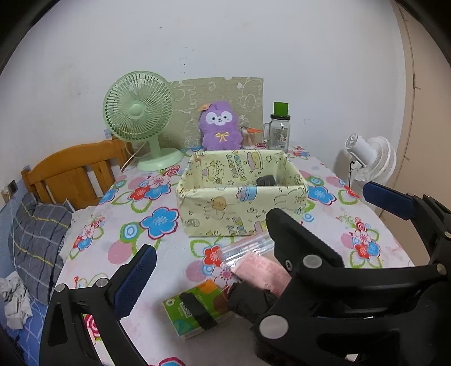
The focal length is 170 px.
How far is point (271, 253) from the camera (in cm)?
23.4
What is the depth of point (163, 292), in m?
0.206
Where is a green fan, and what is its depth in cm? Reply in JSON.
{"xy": [138, 104], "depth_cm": 36.4}
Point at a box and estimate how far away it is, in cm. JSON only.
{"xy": [220, 198], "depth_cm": 23.5}
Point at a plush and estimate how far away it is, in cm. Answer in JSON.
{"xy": [218, 122], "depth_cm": 54.6}
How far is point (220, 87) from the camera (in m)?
0.563
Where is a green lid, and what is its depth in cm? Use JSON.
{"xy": [281, 108], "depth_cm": 50.8}
